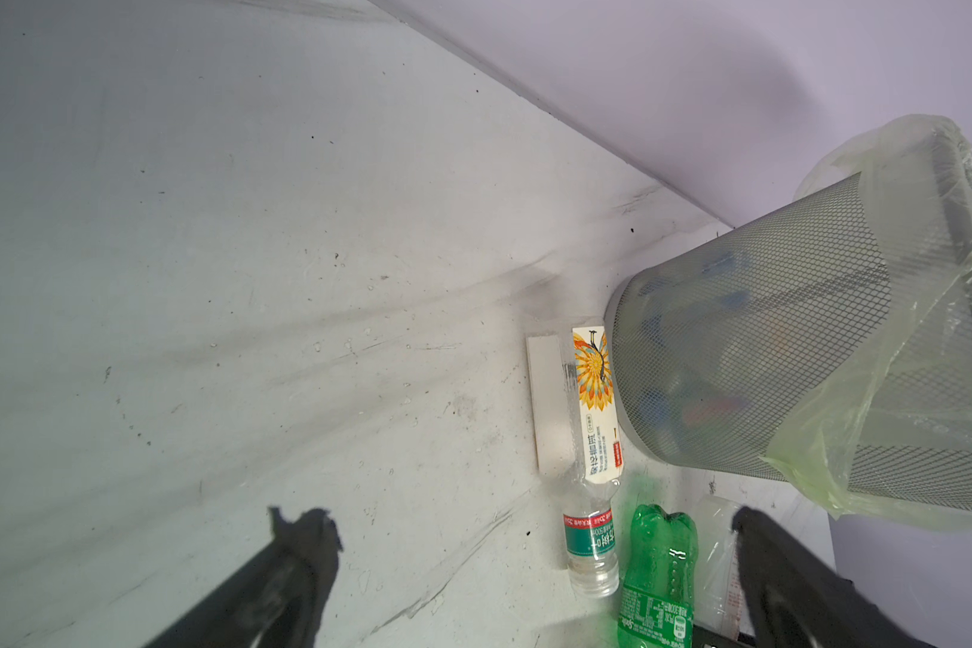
Pulling the green-white label @ (659,619) to centre it in the picture: is the trailing edge its left or right side?
=> Right.
If something struck the green-white label @ (659,619) on its left as seen in the photo, would the green-white label @ (659,619) move toward the middle or the edge of the frame?
=> The edge.
